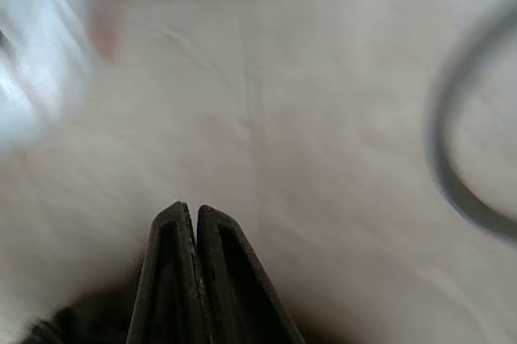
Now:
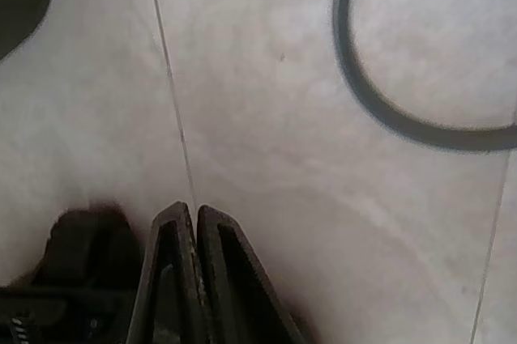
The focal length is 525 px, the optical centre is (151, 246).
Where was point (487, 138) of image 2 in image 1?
out of view
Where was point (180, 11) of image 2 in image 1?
[276, 94]
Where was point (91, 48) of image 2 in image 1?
[182, 114]
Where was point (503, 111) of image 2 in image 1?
out of view
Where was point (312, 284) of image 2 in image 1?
[371, 329]
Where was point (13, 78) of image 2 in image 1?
[100, 128]
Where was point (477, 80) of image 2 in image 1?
out of view
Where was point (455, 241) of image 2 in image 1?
out of view
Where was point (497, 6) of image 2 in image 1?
out of view
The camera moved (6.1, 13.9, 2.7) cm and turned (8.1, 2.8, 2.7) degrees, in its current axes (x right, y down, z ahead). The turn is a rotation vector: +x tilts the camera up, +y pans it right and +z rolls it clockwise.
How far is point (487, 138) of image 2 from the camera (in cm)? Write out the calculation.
Same point in image 1: out of view, so can't triangulate
Depth ≈ 46.3 cm
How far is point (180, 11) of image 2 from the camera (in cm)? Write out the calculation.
Same point in image 1: (276, 94)
Lens distortion: small
Without the rotation = (276, 94) rotated by (-8.1, -2.8, -2.7) degrees = (241, 168)
Shift in y = 168 - 11 = 157 px
Pixels from centre = 168 - 246 = -78 px
Depth = (focal length * move down - pixels from centre * move ahead) / shift = (525 * 13.9 - (-78) * 2.7) / 157 = (7297.5 - (-210.6)) / 157 = 7508.1 / 157 = 47.8 cm
